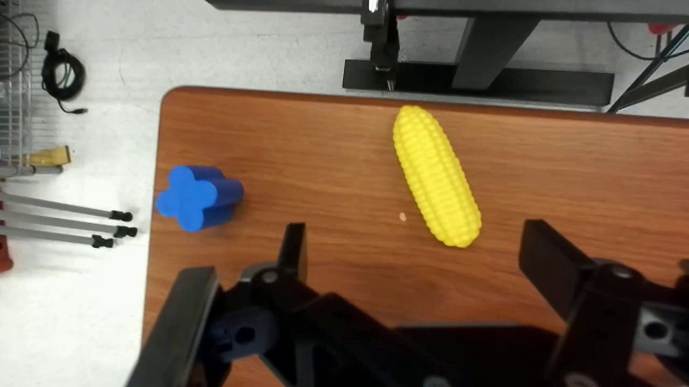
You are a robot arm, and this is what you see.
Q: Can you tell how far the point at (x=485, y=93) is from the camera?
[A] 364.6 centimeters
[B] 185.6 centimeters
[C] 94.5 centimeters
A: C
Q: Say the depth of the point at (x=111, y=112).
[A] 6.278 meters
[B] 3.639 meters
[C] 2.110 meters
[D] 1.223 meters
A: D
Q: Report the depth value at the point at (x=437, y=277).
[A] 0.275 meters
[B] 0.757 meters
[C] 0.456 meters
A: A
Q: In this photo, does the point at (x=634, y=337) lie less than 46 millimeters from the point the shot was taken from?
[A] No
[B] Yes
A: A
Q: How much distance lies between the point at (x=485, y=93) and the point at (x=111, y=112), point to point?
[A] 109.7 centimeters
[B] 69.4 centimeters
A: A
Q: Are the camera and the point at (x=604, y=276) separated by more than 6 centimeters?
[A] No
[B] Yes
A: B
